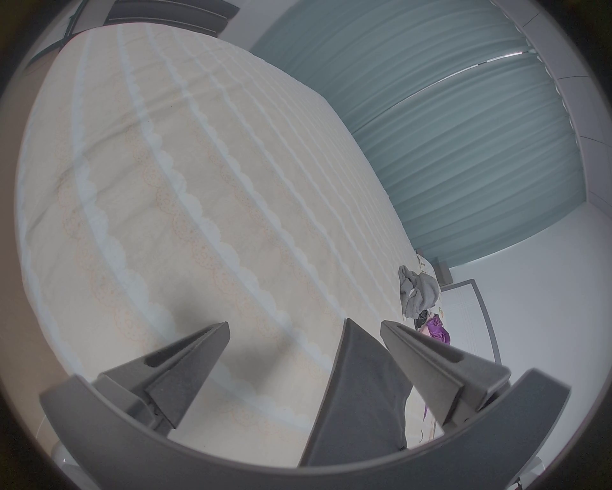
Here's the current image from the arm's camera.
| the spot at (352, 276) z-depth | 11.5 inches. |
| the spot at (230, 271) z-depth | 5.4 inches. |
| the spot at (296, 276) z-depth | 7.6 inches. |
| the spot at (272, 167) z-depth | 9.1 inches. |
